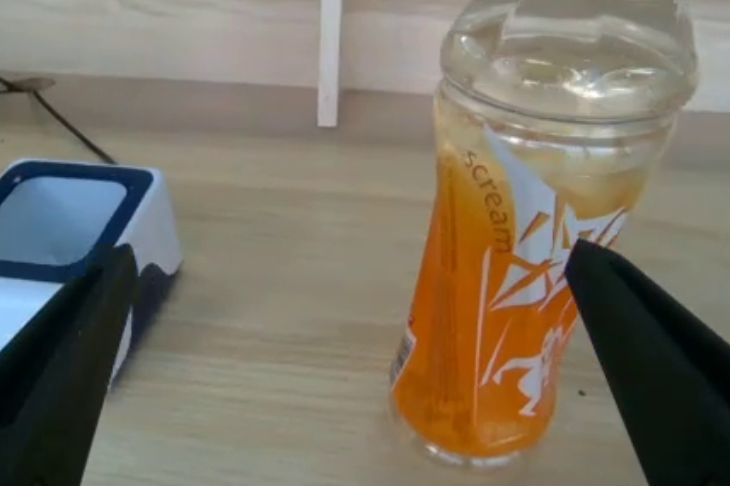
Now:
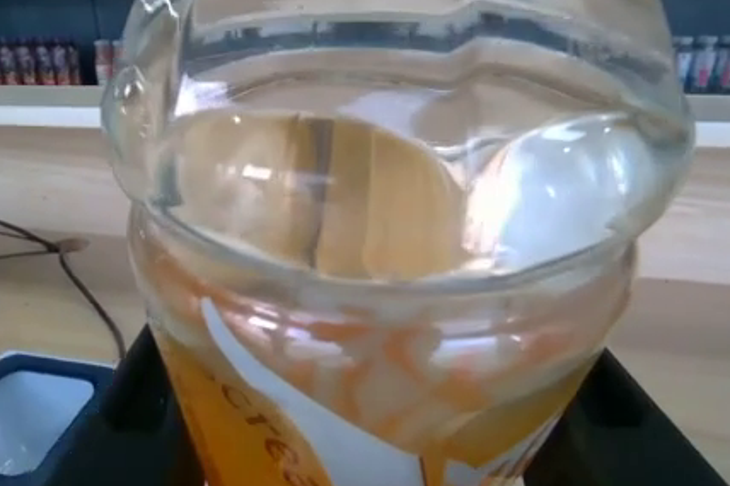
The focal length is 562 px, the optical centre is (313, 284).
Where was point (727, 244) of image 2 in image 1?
[725, 66]
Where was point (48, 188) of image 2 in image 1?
[1, 18]
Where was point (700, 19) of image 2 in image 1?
out of view
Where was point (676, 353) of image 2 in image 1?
[674, 169]
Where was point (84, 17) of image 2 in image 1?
out of view
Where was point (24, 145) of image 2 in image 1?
out of view
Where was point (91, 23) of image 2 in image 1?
out of view
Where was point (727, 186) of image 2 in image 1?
out of view
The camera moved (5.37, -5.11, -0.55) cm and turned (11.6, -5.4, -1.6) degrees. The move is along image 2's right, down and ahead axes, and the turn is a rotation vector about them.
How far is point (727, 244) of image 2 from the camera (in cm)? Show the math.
Match in image 1: (725, 66)
Lens distortion: small
Without the rotation = (725, 66) rotated by (-11.6, 5.4, 1.6) degrees = (791, 190)
Disparity in x = 791 - 727 = 64 px
Pixels from centre = 791 - 313 = 478 px
Depth = (focal length * move right - pixels from centre * move ahead) / disparity = (562 * 5.37 - 478 * (-0.55)) / 64 = (3017.94 - (-262.9)) / 64 = 3280.84 / 64 = 51.3 cm
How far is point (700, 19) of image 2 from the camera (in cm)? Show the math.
Match in image 1: out of view, so can't triangulate
Depth by eye ≈ 170.6 cm
